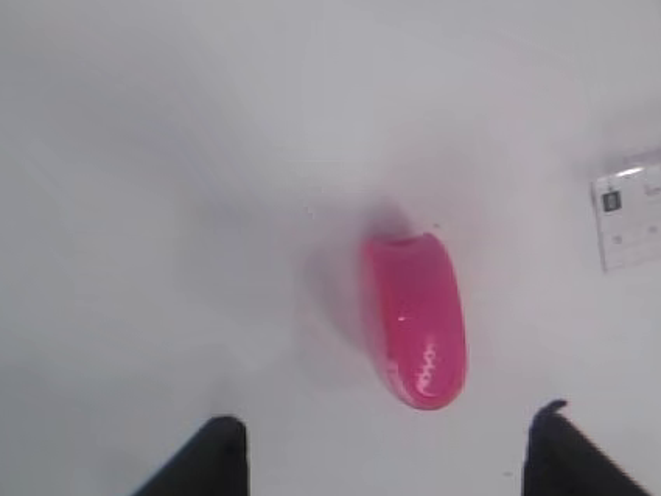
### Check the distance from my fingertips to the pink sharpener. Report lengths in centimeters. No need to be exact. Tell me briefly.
Around 5 cm to the pink sharpener.

